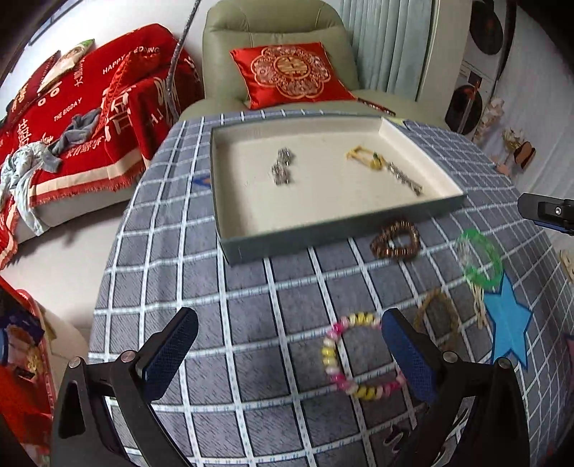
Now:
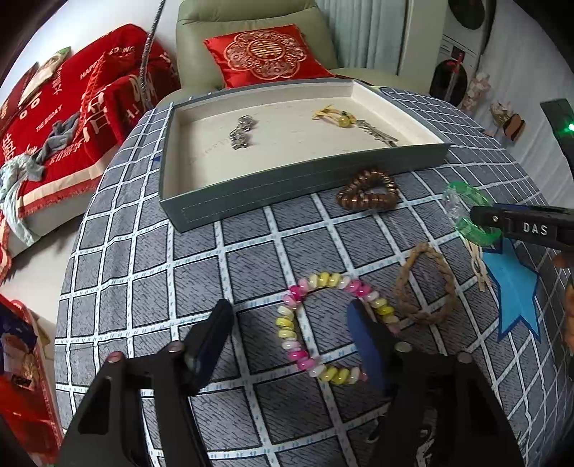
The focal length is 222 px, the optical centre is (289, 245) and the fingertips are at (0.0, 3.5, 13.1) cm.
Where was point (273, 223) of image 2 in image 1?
[317, 265]
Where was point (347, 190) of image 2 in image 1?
[380, 239]
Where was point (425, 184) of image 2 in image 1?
[442, 231]
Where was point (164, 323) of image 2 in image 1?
[219, 349]
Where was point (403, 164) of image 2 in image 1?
[425, 214]
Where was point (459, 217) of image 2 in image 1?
[468, 264]
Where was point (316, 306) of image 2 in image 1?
[352, 338]
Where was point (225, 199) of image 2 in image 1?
[276, 242]
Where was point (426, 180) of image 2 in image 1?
[443, 228]
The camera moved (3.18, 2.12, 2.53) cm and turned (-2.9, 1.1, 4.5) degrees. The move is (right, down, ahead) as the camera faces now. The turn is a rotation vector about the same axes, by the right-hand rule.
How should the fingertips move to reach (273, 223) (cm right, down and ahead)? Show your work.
Match in image 1: (317, 265)
Lens distortion: small
Corrected for the turn = (317, 265) rotated by (2.9, -1.1, -4.5) degrees = (314, 252)
Disparity in x = 314 − 273 = 41 px
Pixels from centre = 314 − 289 = 25 px
Depth = (focal length × move right − pixels from centre × move ahead) / disparity = (222 × 3.18 − 25 × 2.53) / 41 = (705.96 − 63.25) / 41 = 642.71 / 41 = 15.7 cm
Right of the camera = (x − centre x) × depth / focal length = (273 − 289) × 15.7 / 222 = -1.1 cm
Down from the camera = (y − centre y) × depth / focal length = (223 − 245) × 15.7 / 222 = -1.6 cm
Offset = (right, down, depth) − fingertips = (-1.1, -1.6, 15.7) − (0.0, 3.5, 13.1) = (-1.1, -5.1, 2.6) cm
Between the fingers? no
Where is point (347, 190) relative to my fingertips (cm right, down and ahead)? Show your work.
Match in image 1: (380, 239)
Lens distortion: small
Corrected for the turn = (380, 239) rotated by (2.9, -1.1, -4.5) degrees = (374, 221)
Disparity in y = 221 − 190 = 31 px
Pixels from centre = 221 − 245 = -24 px
Depth = (focal length × move down − pixels from centre × move ahead) / disparity = (222 × 2.12 − (-24) × 2.53) / 31 = (470.64 − (-60.72)) / 31 = 531.36 / 31 = 17.1 cm
Right of the camera ≈ 4.7 cm
Down from the camera ≈ -4.5 cm
Offset = (right, down, depth) − fingertips = (4.7, -4.5, 17.1) − (0.0, 3.5, 13.1) = (4.7, -8.0, 4.0) cm
Between the fingers? no
